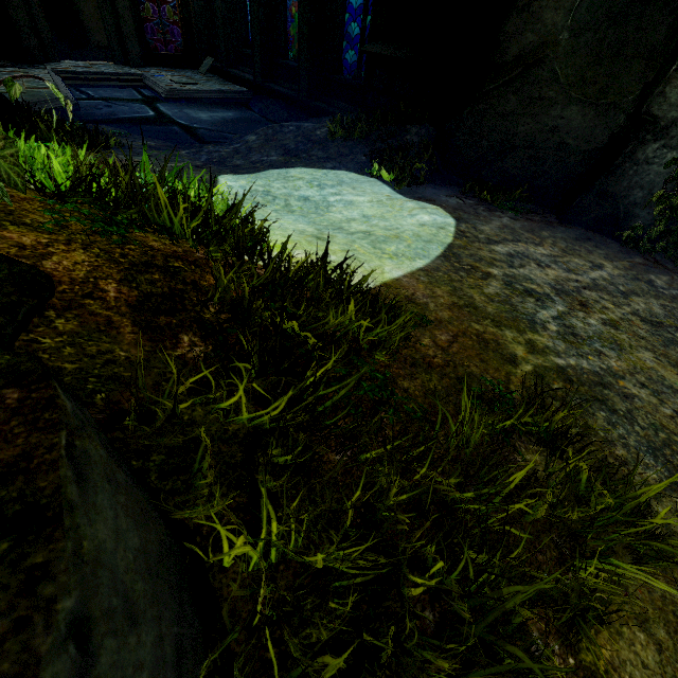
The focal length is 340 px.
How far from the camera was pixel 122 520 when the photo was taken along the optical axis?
72 cm

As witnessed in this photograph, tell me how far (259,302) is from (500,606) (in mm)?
1502

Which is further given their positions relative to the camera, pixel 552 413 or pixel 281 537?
pixel 552 413

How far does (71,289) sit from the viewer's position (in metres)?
1.41

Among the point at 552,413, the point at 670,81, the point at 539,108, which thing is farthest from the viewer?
the point at 539,108

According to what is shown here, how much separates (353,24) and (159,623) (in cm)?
3320

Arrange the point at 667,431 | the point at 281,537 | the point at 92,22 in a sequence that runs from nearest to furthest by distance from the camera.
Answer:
the point at 281,537
the point at 667,431
the point at 92,22

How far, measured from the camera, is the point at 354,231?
4.32m

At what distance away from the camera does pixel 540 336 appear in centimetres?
299

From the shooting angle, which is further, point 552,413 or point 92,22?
point 92,22

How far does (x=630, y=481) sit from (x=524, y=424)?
0.51 meters

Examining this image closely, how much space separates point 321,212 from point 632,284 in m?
4.41

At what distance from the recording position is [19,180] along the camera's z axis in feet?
5.51

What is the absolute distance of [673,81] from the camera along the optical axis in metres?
4.24

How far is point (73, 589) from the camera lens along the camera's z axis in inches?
20.8

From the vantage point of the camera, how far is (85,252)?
160 centimetres

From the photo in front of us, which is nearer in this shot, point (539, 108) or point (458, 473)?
point (458, 473)

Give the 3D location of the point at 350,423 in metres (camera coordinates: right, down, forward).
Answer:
(0.05, 0.37, 1.49)

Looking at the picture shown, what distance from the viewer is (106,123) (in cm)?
905

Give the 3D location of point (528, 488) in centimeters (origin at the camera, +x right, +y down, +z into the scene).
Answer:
(90, 71, 161)

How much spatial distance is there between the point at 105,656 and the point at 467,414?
4.81 ft

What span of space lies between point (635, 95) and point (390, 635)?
21.9 feet

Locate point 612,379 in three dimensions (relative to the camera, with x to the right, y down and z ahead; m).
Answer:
(2.19, 0.33, 2.71)
